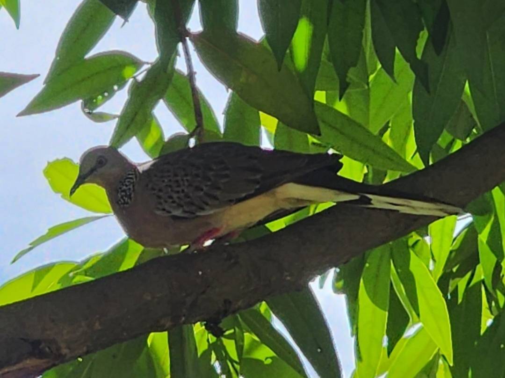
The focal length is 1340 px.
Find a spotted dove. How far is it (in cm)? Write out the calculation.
Pixel: (227, 190)
Opposite edges: (70, 190), (458, 208)
Size in the image = √((458 − 70)² + (208 − 190)²) = 388 px
Physical size ≈ 30.5 cm
Depth = focal length × physical size ÷ size in the image = 1340 × 30.5 ÷ 388 = 105.3 cm
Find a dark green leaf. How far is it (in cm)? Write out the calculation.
Pixel: (437, 97)
Opposite edges: (425, 164), (451, 33)
Size in the image = √((451 − 425)² + (164 − 33)²) = 134 px
Physical size ≈ 8.8 cm
Depth = focal length × physical size ÷ size in the image = 1340 × 8.8 ÷ 134 = 88.0 cm
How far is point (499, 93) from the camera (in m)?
0.887
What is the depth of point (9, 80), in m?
0.837
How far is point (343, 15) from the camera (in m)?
0.883
